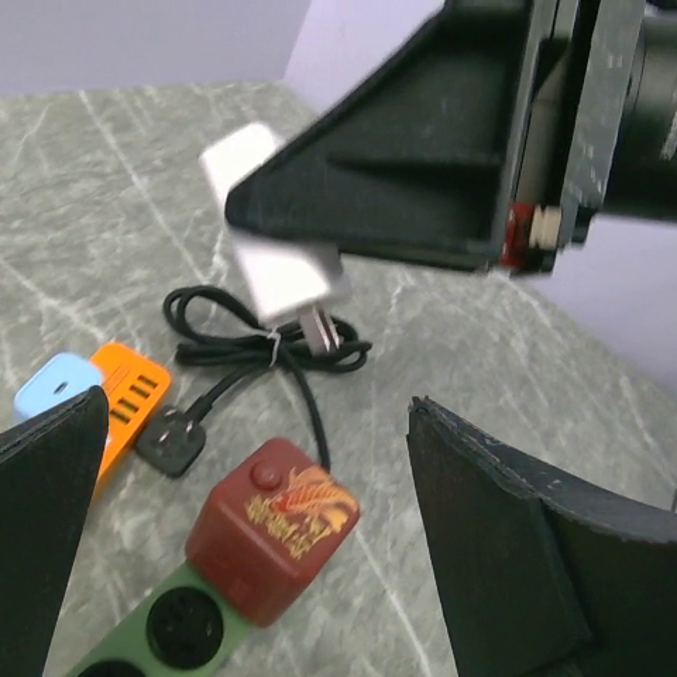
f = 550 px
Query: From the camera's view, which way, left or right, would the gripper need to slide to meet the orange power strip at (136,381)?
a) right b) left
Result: b
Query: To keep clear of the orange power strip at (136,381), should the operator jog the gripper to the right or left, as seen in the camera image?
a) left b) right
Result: b
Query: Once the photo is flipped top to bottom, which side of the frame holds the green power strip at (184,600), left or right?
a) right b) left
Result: b
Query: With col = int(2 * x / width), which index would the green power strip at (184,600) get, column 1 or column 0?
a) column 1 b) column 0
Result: b
